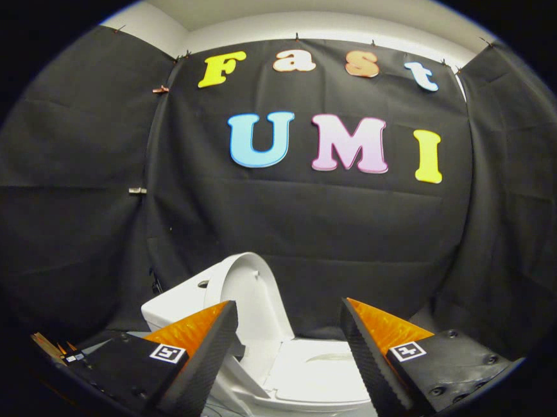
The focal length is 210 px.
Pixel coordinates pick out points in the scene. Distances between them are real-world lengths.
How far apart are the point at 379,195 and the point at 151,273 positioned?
126.3 cm

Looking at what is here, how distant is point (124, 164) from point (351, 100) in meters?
1.197

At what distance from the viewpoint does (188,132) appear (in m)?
0.967

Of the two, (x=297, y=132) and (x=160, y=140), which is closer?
(x=297, y=132)

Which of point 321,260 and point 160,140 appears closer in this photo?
point 321,260

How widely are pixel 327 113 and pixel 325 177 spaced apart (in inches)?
14.65

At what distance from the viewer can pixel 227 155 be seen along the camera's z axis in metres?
0.938

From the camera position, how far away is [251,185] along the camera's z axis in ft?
2.994

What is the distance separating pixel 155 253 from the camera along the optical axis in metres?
0.975

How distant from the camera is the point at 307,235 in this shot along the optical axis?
2.865 feet

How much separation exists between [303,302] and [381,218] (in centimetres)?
56.1

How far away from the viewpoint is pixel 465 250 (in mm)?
708

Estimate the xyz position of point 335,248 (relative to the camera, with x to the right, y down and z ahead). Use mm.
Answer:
(243, 196, 852)

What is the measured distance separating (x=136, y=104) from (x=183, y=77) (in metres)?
0.399

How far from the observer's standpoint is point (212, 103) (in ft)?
3.190

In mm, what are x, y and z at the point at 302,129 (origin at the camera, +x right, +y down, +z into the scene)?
(105, -415, 895)

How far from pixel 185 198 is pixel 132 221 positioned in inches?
12.87

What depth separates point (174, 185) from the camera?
38.53 inches

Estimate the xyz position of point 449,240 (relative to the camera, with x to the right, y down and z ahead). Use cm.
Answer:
(82.7, 16.8, 76.2)

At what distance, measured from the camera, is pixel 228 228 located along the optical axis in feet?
3.023

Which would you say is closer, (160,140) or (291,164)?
(291,164)
